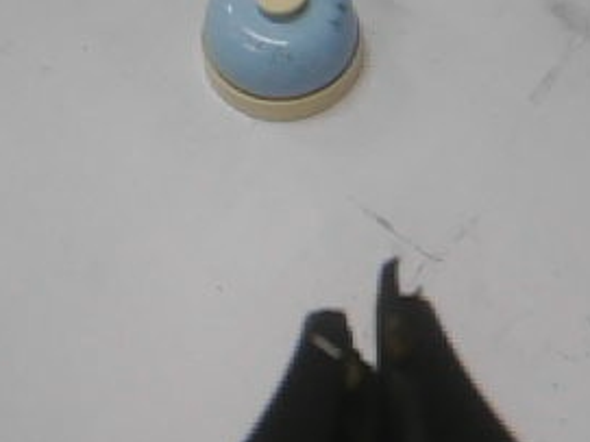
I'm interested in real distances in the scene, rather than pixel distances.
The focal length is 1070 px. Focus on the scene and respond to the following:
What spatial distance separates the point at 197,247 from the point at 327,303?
2.00 inches

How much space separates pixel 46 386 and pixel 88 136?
9.3 cm

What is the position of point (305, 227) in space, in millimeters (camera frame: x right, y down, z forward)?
(4, 2, 387)

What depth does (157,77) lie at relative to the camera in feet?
1.358

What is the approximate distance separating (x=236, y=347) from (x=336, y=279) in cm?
4.1

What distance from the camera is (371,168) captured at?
1.300 ft

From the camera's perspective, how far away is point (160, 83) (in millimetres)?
413

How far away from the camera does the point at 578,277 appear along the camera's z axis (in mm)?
376

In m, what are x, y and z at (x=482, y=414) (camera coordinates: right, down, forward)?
(0.015, 0.016, 0.090)

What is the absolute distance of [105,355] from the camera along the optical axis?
37.0 centimetres

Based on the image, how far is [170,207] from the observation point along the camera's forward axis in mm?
392

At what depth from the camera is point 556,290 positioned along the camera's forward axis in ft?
1.229

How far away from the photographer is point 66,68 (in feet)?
1.367

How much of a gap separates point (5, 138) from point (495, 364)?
0.642ft

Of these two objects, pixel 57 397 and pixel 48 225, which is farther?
pixel 48 225

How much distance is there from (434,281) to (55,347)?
13.0cm

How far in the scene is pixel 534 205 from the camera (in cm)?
38.8

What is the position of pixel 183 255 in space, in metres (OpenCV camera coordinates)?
(-0.039, 0.012, 0.384)

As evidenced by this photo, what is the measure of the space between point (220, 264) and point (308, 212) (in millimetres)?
36
